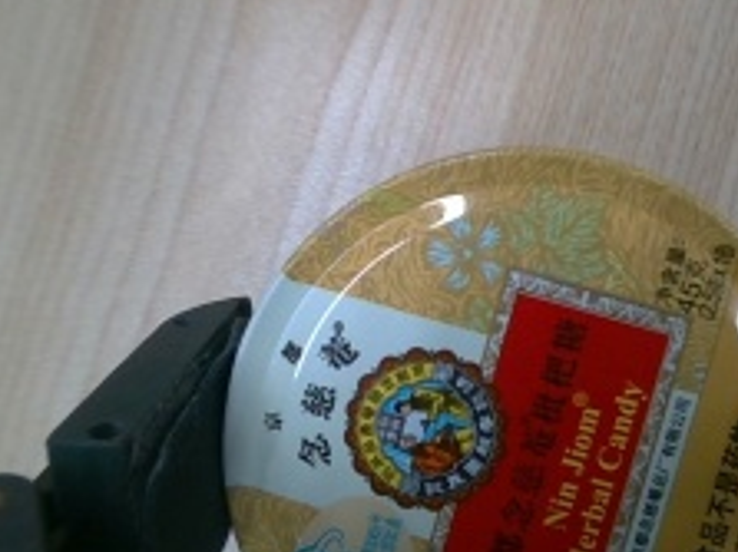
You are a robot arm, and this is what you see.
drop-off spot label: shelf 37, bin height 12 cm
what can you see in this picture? a round herbal candy tin and a black gripper finger, over a light wood-grain surface.
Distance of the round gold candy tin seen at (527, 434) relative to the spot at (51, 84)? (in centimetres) 9.6 cm
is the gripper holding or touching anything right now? its black finger looks to be right up against the edge of the round tin, but i can't tell if it's gripping it.
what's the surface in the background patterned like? pale wood grain with streaks
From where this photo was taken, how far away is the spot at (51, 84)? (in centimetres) 12.2 cm
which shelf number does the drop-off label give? shelf 37
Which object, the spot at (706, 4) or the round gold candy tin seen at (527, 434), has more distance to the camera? The spot at (706, 4)
